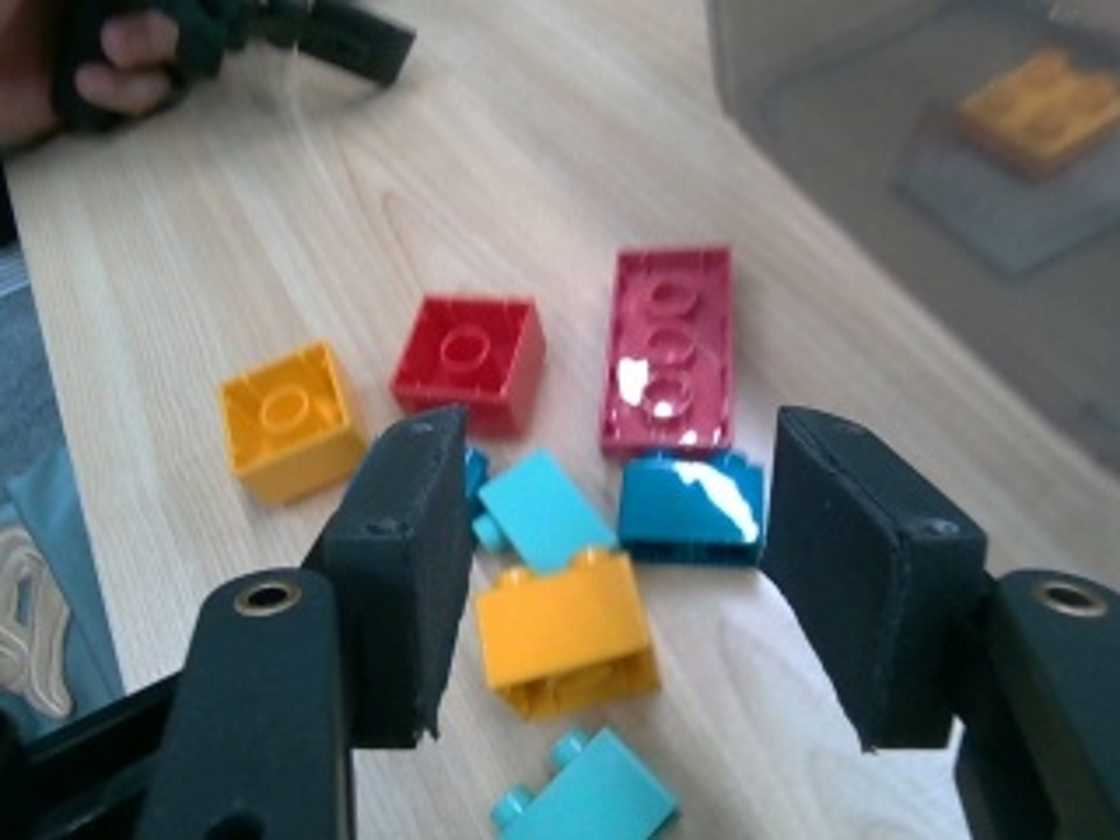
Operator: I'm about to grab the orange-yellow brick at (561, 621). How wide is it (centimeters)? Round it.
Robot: About 3 centimeters.
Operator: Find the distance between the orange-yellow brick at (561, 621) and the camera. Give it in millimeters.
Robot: About 144 millimeters.
